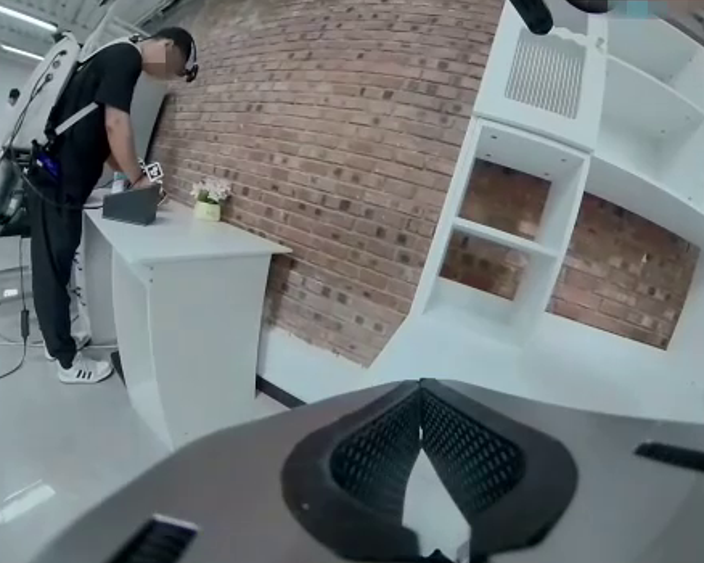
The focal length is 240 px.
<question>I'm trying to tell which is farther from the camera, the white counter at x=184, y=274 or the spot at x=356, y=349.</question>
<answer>the spot at x=356, y=349</answer>
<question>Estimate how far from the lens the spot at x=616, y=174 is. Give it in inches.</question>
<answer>roughly 12 in</answer>
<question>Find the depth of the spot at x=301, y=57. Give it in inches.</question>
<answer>roughly 34 in</answer>
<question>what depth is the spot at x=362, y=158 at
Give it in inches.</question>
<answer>roughly 32 in</answer>
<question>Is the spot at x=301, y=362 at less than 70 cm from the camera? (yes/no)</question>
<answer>no</answer>
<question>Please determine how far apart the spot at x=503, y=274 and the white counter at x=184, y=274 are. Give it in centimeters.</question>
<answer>roughly 94 cm</answer>
